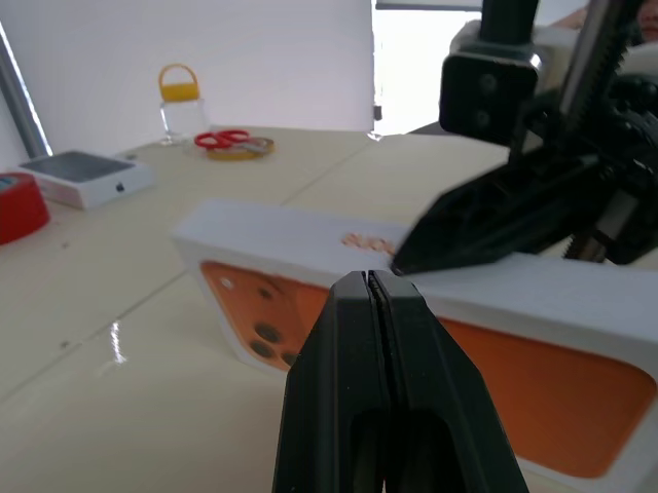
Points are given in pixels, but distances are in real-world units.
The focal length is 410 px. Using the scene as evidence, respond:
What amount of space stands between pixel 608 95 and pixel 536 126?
0.023 meters

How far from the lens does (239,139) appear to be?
659mm

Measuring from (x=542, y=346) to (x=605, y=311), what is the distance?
0.72 inches

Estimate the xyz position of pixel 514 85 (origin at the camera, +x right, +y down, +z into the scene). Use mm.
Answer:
(75, -66, 162)

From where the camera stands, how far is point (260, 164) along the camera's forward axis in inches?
22.64

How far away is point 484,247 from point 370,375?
73mm

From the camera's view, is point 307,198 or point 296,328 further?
point 307,198

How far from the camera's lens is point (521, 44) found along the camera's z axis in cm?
16.1

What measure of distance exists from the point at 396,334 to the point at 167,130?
0.731 metres

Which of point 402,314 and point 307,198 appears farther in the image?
point 307,198

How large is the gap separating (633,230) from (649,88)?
4.7 cm

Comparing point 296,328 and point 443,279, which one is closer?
point 443,279

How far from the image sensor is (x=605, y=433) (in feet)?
0.397

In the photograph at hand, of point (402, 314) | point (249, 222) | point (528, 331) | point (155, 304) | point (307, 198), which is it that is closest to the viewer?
point (402, 314)

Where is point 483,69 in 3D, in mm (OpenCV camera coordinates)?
(63, -73, 164)

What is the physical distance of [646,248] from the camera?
128mm

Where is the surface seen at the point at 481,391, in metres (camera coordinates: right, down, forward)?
(0.023, 0.022, 0.062)

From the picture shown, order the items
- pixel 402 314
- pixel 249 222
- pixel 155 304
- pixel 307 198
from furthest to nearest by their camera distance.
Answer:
1. pixel 307 198
2. pixel 155 304
3. pixel 249 222
4. pixel 402 314

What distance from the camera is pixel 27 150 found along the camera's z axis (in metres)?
0.785

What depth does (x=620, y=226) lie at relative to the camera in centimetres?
12.9

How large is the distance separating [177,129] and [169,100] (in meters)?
0.050

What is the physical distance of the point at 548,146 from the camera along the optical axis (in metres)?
0.138

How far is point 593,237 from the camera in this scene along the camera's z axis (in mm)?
137
